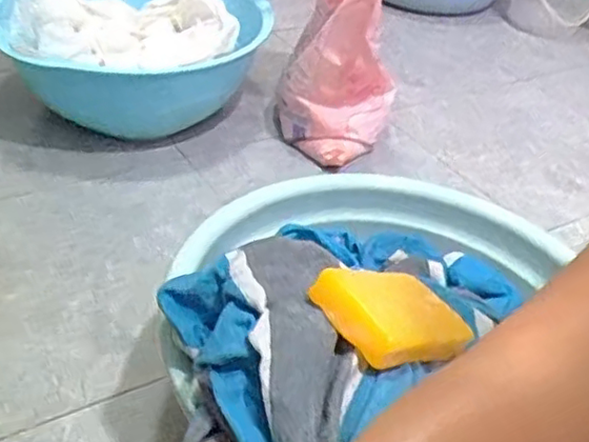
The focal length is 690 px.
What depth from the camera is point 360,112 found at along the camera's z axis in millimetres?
852

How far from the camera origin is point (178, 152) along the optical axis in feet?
2.848

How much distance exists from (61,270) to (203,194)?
7.78 inches

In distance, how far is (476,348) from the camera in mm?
250

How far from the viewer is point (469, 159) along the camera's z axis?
0.896 metres

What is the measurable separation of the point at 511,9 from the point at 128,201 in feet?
2.976

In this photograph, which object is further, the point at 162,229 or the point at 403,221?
the point at 162,229

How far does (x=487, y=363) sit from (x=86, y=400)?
40.2cm

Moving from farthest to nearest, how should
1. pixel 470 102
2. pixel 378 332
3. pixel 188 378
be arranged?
pixel 470 102, pixel 188 378, pixel 378 332

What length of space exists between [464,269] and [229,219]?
7.96 inches

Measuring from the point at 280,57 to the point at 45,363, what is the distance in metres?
0.672

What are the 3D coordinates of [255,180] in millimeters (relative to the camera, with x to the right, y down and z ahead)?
(-49, -50, 840)

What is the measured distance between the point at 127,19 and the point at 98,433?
24.46 inches

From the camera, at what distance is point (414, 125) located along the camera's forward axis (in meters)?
0.974

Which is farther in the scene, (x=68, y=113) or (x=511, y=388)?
(x=68, y=113)

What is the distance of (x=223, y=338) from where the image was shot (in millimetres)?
359

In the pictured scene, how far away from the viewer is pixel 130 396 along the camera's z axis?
1.831 ft

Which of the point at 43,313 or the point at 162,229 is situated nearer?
the point at 43,313

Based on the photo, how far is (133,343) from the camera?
59.8 centimetres

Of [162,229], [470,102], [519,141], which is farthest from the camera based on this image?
[470,102]

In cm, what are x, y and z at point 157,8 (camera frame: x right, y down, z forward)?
(-19.5, -30.1, 97.0)

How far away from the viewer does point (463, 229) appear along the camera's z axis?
598 mm

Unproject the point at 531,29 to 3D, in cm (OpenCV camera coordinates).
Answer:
(45.7, -36.9, 134.5)
